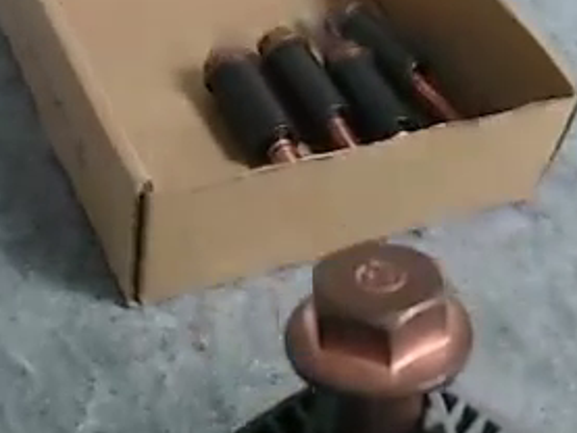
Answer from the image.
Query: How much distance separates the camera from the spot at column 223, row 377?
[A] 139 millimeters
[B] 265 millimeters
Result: B
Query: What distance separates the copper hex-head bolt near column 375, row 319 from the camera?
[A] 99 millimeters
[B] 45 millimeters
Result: A
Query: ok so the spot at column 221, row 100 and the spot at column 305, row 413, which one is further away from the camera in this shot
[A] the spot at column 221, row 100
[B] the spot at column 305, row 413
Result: A
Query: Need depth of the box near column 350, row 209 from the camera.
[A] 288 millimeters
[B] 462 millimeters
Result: A
